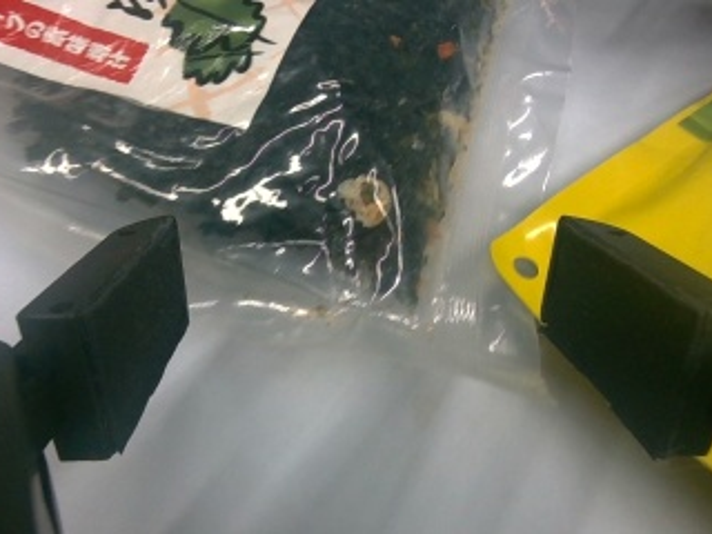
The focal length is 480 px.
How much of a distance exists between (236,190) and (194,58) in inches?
1.58

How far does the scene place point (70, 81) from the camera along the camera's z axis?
4.54 inches

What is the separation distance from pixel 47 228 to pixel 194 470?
0.236ft

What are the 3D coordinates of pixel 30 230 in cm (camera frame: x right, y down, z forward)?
(-8.3, -0.9, 11.8)

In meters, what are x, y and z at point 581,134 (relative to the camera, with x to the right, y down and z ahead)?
(0.085, -0.050, 0.185)

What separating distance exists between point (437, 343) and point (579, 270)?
0.045 metres

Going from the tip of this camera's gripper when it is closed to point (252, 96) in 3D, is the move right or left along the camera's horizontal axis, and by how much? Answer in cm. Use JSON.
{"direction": "left", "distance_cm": 2.6}

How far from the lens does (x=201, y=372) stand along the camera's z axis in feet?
0.361

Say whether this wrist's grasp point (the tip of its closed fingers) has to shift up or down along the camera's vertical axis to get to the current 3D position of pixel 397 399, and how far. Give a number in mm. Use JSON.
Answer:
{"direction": "down", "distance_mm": 37}

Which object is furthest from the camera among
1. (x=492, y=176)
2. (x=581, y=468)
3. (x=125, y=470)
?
(x=492, y=176)

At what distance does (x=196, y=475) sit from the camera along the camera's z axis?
9.9cm

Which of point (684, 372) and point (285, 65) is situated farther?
point (285, 65)

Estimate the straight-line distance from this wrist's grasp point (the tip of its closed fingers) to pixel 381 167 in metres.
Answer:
0.024

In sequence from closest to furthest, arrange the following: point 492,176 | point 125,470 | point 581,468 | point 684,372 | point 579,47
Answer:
point 684,372 → point 125,470 → point 581,468 → point 492,176 → point 579,47

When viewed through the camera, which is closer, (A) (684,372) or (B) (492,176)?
(A) (684,372)

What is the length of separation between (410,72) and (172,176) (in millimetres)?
75

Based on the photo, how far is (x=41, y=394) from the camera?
0.065 metres

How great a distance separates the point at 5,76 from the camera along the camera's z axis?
114 millimetres

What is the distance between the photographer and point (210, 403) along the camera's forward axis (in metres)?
0.107

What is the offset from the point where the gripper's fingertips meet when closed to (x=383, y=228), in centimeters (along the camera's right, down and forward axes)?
(0.6, -0.5, 0.9)

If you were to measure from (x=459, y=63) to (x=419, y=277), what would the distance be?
80 millimetres

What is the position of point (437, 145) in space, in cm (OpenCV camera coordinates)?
(2.2, -3.3, 13.4)

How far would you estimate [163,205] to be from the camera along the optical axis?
4.24 inches

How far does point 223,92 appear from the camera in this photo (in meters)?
0.118

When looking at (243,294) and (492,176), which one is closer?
(243,294)

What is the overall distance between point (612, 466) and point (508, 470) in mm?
29

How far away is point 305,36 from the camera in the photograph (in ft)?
0.427
